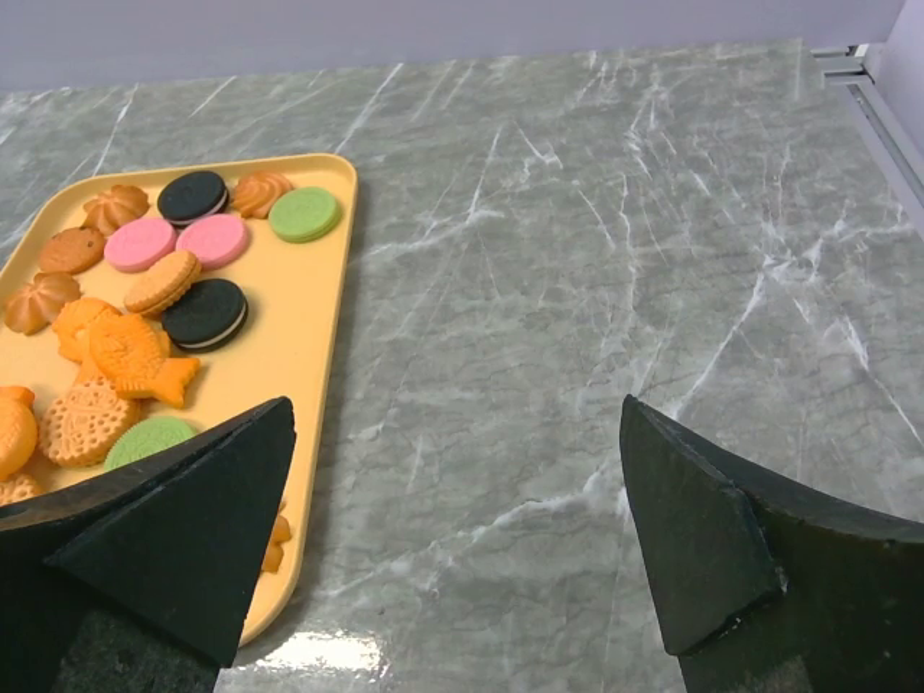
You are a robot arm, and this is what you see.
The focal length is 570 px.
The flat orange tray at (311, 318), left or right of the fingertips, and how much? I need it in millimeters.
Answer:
87 millimeters to the left
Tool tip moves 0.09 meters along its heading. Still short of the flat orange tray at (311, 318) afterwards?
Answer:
yes
